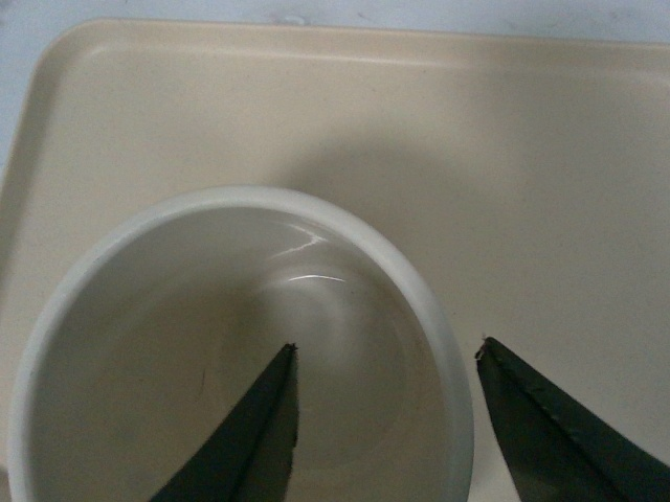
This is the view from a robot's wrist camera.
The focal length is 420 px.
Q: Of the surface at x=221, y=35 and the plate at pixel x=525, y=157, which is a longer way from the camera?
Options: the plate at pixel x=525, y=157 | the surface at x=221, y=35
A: the surface at x=221, y=35
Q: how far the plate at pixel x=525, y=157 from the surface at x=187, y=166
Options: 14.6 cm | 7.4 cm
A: 14.6 cm
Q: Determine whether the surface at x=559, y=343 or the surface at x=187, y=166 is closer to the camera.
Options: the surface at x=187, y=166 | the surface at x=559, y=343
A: the surface at x=559, y=343
